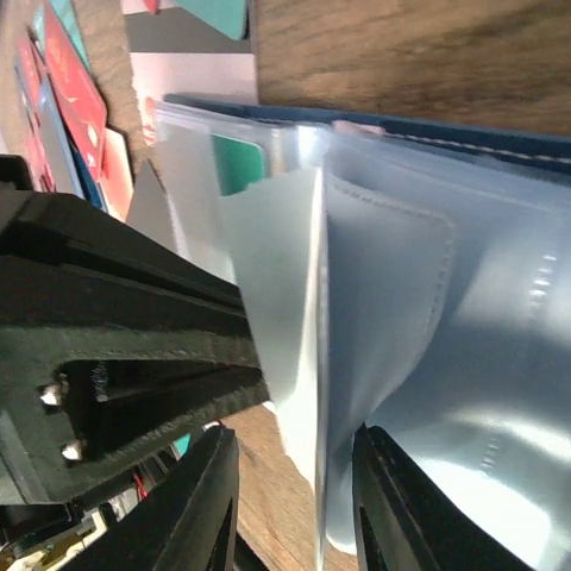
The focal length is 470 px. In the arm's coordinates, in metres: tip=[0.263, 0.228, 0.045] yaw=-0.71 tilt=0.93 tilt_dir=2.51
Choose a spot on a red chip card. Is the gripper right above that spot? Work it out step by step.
Red chip card: at (80, 101)
Spot straight below the gripper: (320, 438)
Gap right in the image ≈ -0.222 m
Gap up in the image ≈ 0.045 m
Image right, in the arm's axes = (cos(yaw), sin(yaw)) = (cos(-0.71), sin(-0.71)) = (0.758, -0.652)
Image up, in the arm's axes = (-sin(yaw), cos(yaw)) = (0.652, 0.758)
Move = gap right * image right + gap up * image up = -0.222 * (0.758, -0.652) + 0.045 * (0.652, 0.758) = (-0.139, 0.179) m
Target = tip + move = (0.263, 0.228) + (-0.139, 0.179) = (0.124, 0.407) m
Distance to move = sqrt((-0.139)^2 + 0.179^2) = 0.227 m
Lined up (within 0.02 m)? 0.227 >= 0.02, so no
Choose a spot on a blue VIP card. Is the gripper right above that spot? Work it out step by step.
Blue VIP card: at (54, 136)
Spot straight below the gripper: (320, 438)
Gap right in the image ≈ -0.291 m
Gap up in the image ≈ 0.018 m
Image right, in the arm's axes = (cos(yaw), sin(yaw)) = (cos(-0.71), sin(-0.71)) = (0.758, -0.652)
Image up, in the arm's axes = (-sin(yaw), cos(yaw)) = (0.652, 0.758)
Move = gap right * image right + gap up * image up = -0.291 * (0.758, -0.652) + 0.018 * (0.652, 0.758) = (-0.209, 0.203) m
Target = tip + move = (0.263, 0.228) + (-0.209, 0.203) = (0.054, 0.431) m
Distance to move = sqrt((-0.209)^2 + 0.203^2) = 0.291 m
Lined up (within 0.02 m)? 0.291 >= 0.02, so no
